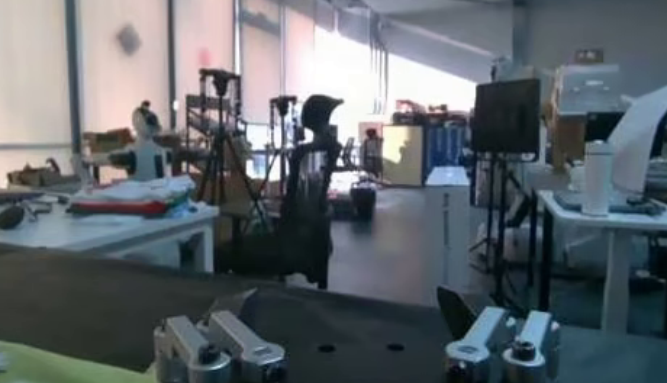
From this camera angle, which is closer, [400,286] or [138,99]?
[400,286]

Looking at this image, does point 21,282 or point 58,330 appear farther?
point 21,282

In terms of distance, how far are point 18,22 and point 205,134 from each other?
6.451ft

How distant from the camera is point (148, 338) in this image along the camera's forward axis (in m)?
0.539

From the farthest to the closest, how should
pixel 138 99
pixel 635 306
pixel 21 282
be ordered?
pixel 138 99 → pixel 635 306 → pixel 21 282

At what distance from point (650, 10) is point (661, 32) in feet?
1.085

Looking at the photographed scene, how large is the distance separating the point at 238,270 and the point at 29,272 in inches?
54.31

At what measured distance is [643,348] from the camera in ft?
1.726

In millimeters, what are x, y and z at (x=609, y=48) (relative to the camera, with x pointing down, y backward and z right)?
(-1965, -6558, 3801)

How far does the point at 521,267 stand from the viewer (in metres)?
3.563

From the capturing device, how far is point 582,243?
3.460 meters

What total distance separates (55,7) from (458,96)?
5002 mm

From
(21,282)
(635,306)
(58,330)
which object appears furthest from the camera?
(635,306)

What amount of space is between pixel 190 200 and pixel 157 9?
164.14 inches

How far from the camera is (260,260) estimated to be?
6.854 ft

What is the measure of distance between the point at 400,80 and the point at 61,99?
4.445 m

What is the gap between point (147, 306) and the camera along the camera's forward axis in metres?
0.631

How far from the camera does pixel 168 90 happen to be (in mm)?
5080

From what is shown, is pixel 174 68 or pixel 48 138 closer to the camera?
pixel 48 138

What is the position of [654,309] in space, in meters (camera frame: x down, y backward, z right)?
(0.671, -2.722, 1.825)

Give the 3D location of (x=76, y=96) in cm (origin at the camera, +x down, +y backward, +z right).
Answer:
(-81.9, -406.7, -222.2)

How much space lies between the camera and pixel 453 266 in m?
1.246

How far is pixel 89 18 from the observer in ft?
13.626
